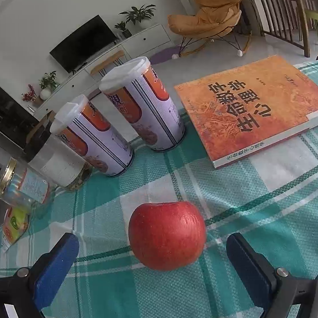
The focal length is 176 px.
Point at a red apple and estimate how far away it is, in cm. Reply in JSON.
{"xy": [167, 235], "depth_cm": 11.9}
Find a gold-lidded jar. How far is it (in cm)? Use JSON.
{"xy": [20, 184], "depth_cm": 26.8}
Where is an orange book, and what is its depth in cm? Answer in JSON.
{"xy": [254, 107], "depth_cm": 17.1}
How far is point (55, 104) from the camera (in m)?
2.22
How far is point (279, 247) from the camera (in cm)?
11.9
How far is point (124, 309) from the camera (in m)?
0.16
